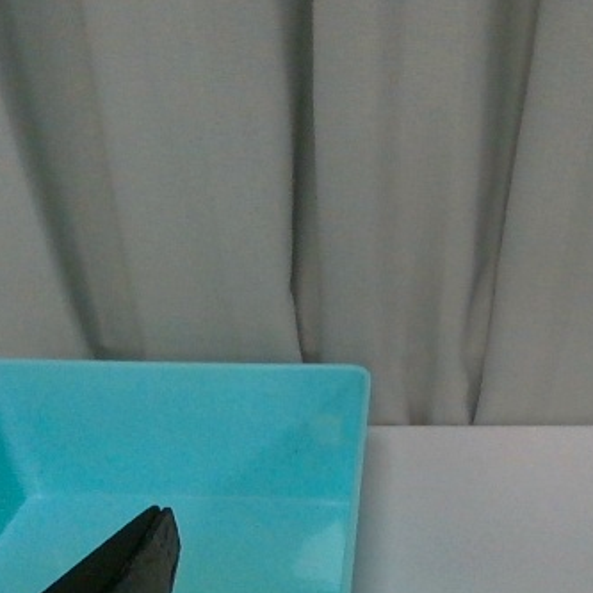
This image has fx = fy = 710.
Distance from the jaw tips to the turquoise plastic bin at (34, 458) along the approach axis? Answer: 0.291m
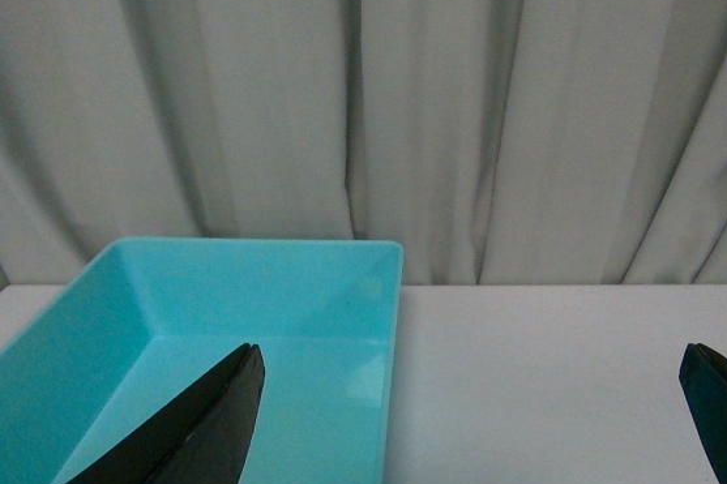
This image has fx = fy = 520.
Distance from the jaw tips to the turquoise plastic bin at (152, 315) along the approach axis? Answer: 0.290m
